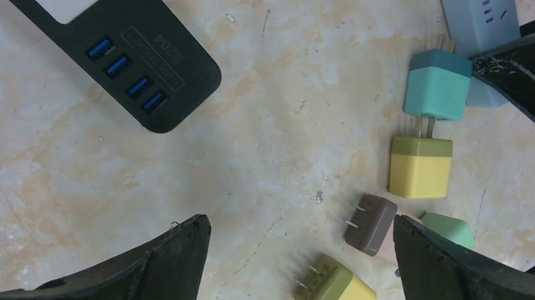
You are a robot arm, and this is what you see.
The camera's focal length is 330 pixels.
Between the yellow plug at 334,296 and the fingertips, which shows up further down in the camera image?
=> The yellow plug at 334,296 is further down in the camera image.
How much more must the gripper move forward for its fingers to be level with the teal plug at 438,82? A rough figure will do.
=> About 12 cm along the axis.
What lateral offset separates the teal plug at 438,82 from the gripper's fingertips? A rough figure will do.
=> Roughly 10 cm right for the teal plug at 438,82.
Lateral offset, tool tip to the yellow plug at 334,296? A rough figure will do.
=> Something like 2 cm right.
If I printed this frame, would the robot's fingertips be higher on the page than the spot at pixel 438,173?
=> No.
